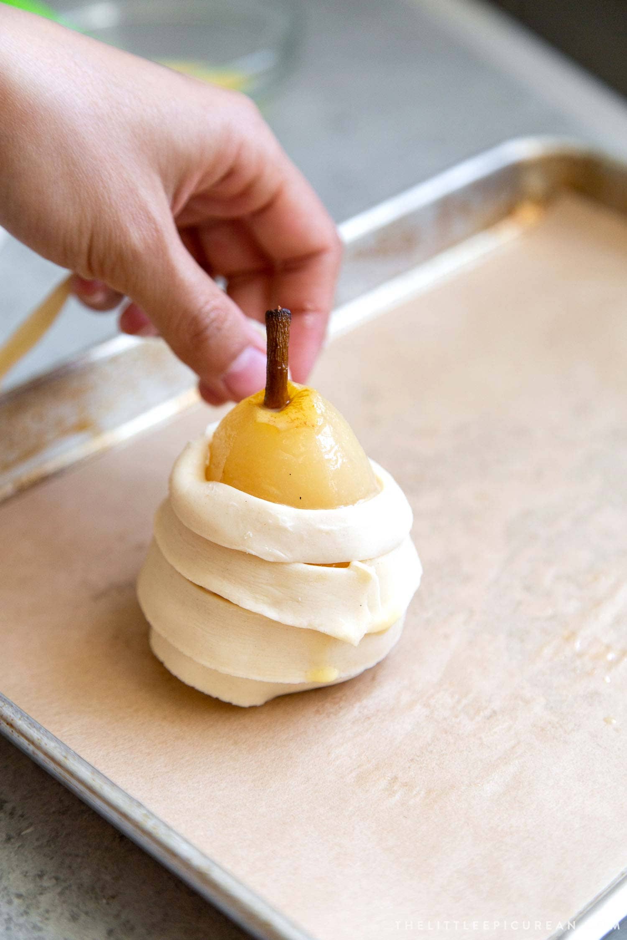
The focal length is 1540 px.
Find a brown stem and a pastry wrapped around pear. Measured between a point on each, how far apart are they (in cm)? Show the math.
Brown stem: at (277, 357), depth ≈ 41.6 cm
Pastry wrapped around pear: at (278, 550), depth ≈ 41.9 cm
Difference across the image ≈ 5.2 cm
Depth difference = 41.9 − 41.6 = 0.3 cm
Total distance = √(difference across the image² + depth difference²) = √(5.2² + 0.3²) = 5.2 cm
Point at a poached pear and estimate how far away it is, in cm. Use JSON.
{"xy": [291, 441], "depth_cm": 41.8}
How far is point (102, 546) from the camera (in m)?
0.504
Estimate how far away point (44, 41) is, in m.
0.444
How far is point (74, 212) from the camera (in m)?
0.443
